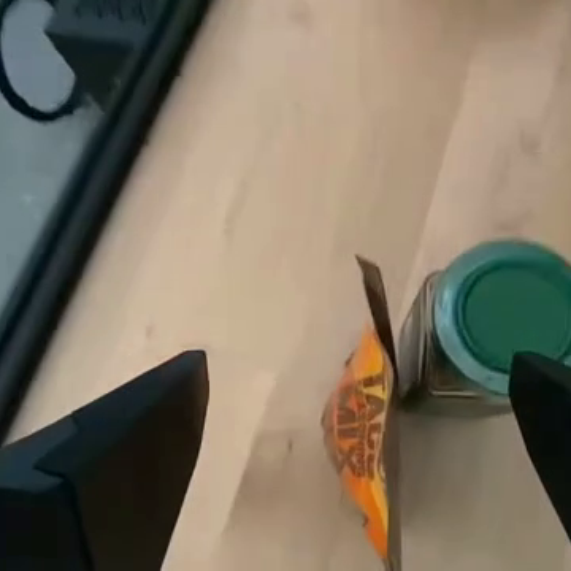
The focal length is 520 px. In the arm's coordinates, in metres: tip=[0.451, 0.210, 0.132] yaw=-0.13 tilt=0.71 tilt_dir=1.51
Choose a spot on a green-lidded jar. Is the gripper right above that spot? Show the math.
Green-lidded jar: at (506, 303)
Where the gripper would land: (356, 435)
Offset right in the picture ≈ 0.039 m
Offset up in the picture ≈ 0.023 m
Picture right, in the arm's axes = (cos(yaw), sin(yaw)) = (cos(-0.13), sin(-0.13)) = (0.992, -0.130)
Picture up, in the arm's axes = (-sin(yaw), cos(yaw)) = (0.130, 0.992)
Move = offset right · picture right + offset up · picture up = 0.039 · (0.992, -0.130) + 0.023 · (0.130, 0.992) = (0.042, 0.018) m
New position = tip + move = (0.451, 0.210) + (0.042, 0.018) = (0.493, 0.228) m
Distance to move = √(0.042² + 0.018²) = 0.046 m
Lined up (within 0.02 m)? 0.046 ≥ 0.02, so no
